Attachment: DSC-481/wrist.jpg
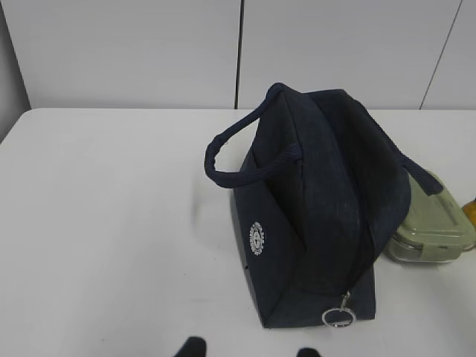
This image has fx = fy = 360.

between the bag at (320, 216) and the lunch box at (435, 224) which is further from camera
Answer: The lunch box
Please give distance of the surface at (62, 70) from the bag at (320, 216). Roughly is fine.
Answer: Approx. 21 in
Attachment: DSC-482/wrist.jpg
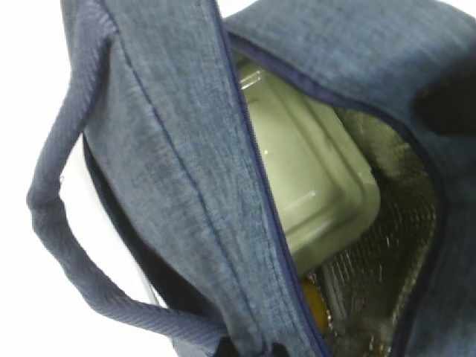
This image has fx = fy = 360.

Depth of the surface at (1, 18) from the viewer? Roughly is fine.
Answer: Approx. 9 in
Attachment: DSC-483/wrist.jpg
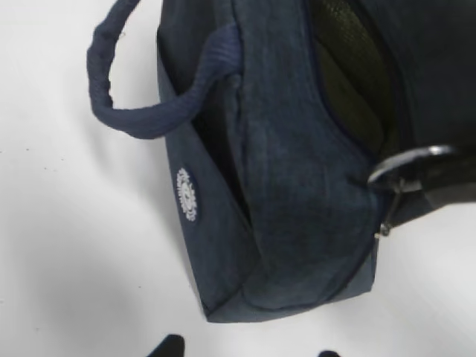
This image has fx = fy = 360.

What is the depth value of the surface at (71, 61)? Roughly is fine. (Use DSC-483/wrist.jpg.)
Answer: Approx. 8 in
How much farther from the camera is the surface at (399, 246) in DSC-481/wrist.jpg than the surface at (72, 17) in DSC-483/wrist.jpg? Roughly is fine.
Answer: 7 in
